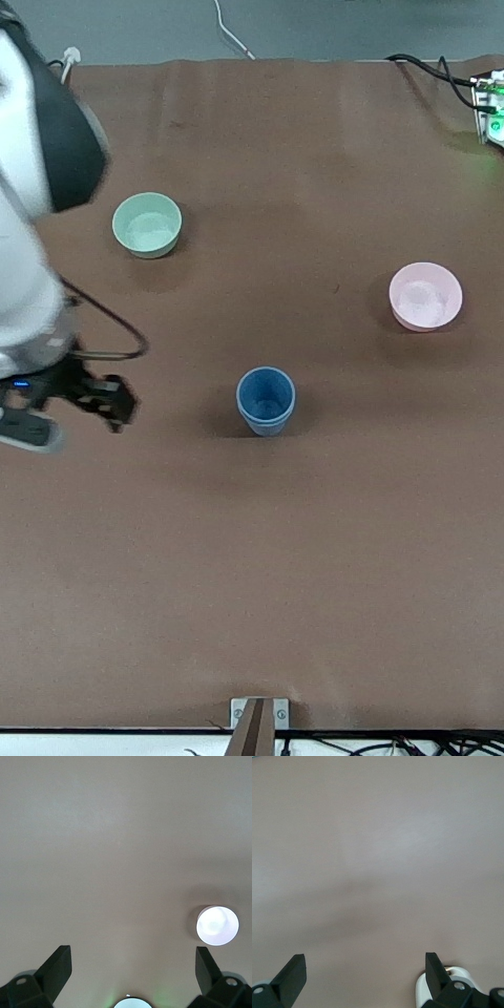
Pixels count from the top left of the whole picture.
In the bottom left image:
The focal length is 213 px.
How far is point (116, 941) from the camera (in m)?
0.673
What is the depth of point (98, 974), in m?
0.702
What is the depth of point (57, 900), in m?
0.649
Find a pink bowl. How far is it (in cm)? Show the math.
Position in the image: (217, 925)
Endpoints: (196, 925), (238, 925)
Size in pixels = 238 - 196 = 42 px
Real size ≈ 12.2 cm
Distance from the camera = focal length · real size / size in pixels = 213 · 12.2 / 42 = 61.9 cm
